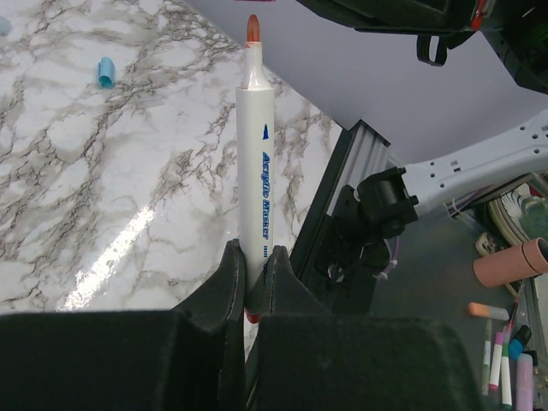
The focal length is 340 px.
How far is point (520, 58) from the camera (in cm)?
21.5
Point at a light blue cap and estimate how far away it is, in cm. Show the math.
Location: (105, 68)
Opposite edges: (106, 57), (106, 87)
Apparent span = 87 − 57 = 30 px
Actual span ≈ 4.2 cm
Distance = focal length × actual span ÷ apparent span = 340 × 4.2 ÷ 30 = 47.6 cm
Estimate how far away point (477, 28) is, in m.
0.125
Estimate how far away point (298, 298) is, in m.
0.085
